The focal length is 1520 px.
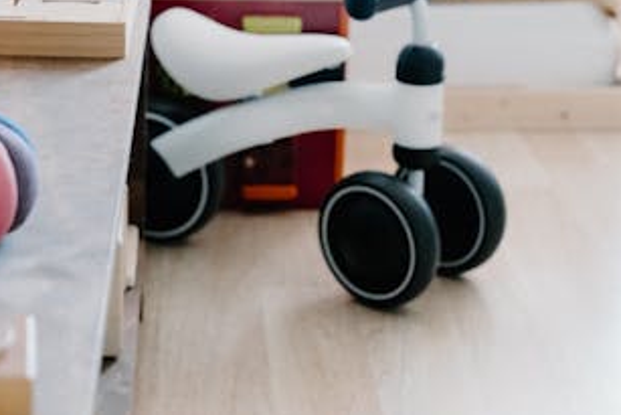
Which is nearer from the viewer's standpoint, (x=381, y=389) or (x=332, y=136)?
(x=381, y=389)

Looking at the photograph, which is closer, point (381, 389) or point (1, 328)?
point (1, 328)

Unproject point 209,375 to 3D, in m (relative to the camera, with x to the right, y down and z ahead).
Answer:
(-0.12, 0.20, 1.79)

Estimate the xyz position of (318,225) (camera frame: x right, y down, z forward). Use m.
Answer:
(0.01, 0.02, 2.05)

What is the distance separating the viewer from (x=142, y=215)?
2.03m

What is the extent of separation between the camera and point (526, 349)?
1896 millimetres

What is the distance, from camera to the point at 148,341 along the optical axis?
6.12 ft

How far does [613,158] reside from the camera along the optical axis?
2.63m

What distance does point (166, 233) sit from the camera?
2.17m

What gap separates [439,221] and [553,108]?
77 cm

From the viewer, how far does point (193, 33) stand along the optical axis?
2.03m

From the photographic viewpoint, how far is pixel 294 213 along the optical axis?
7.63 feet

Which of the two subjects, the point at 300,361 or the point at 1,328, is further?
the point at 300,361

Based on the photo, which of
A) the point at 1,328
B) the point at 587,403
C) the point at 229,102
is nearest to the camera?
the point at 1,328

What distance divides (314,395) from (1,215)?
0.90m

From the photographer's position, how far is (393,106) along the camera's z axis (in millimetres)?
1986

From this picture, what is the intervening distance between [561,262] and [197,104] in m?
0.56

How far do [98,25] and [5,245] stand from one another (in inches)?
18.5

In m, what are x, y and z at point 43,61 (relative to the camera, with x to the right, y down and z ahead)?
(-0.24, -0.13, 1.37)

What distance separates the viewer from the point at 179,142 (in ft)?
6.80

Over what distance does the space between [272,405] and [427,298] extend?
0.37 meters

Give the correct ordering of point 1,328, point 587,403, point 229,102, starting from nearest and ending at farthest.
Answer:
point 1,328 < point 587,403 < point 229,102

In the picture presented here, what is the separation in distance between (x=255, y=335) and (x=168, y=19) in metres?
0.45
